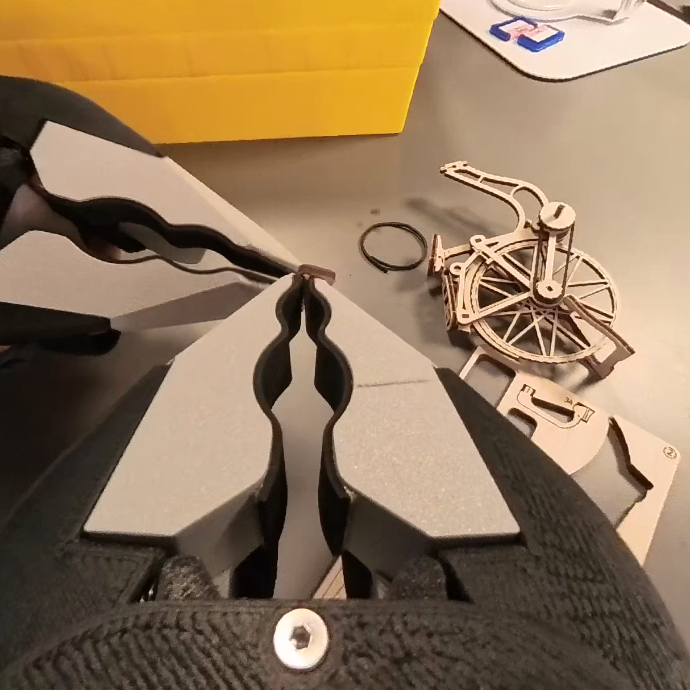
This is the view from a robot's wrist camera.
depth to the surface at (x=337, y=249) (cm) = 26.3
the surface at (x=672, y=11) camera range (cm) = 42.2
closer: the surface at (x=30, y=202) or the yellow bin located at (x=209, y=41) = surface at (x=30, y=202)
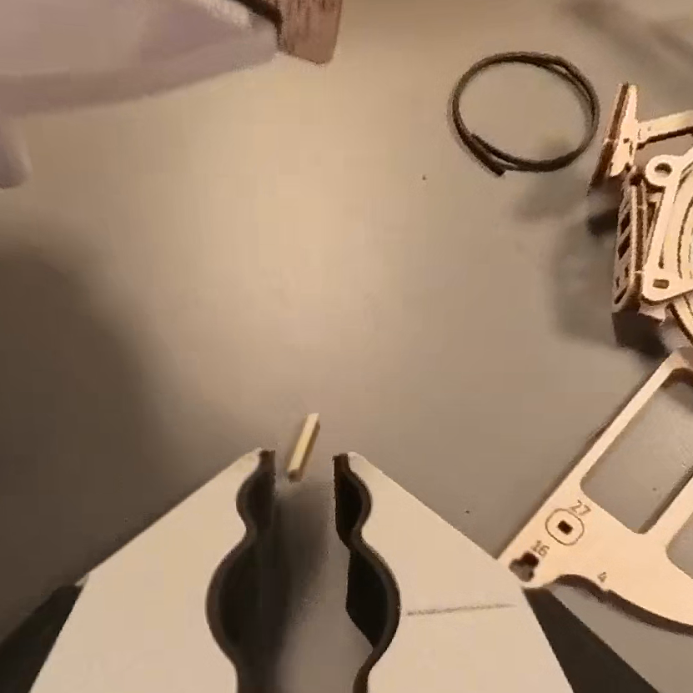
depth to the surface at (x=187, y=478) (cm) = 15.6
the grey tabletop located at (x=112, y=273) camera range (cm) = 18.1
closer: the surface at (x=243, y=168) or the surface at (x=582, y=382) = surface at (x=582, y=382)
